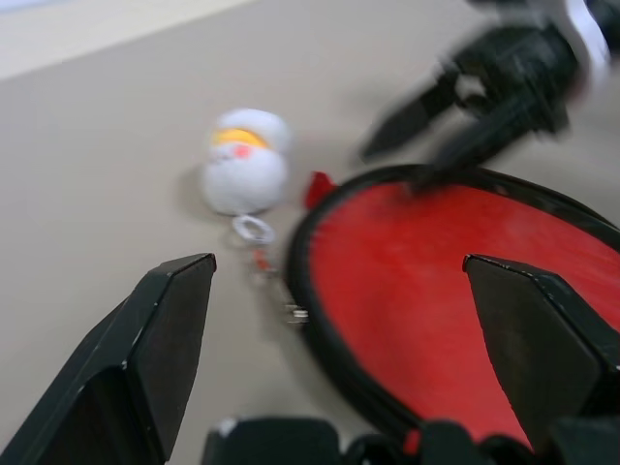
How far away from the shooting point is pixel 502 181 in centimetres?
24.0

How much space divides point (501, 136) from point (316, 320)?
0.135 metres

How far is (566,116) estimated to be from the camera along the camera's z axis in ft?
0.663

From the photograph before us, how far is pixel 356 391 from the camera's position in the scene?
151mm

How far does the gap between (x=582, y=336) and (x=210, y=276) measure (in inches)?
3.27

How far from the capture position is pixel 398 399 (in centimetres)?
14.6

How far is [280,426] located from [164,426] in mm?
31

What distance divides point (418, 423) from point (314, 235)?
0.104 metres

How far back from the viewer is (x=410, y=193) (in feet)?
0.756

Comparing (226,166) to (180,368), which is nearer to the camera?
(180,368)

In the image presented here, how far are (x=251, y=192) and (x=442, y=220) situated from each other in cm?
11.0

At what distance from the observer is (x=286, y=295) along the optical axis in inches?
7.43

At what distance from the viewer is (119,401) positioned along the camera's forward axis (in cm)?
6.1

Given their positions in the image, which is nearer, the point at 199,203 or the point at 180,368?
the point at 180,368

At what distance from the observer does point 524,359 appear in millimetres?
75

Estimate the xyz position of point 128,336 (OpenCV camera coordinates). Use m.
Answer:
(-0.030, 0.017, 0.064)

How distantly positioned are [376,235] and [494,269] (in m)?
0.123

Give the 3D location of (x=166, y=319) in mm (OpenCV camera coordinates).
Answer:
(-27, 16, 71)

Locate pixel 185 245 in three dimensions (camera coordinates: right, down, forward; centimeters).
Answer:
(-7.3, 0.6, 22.5)

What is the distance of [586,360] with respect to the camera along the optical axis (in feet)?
0.200
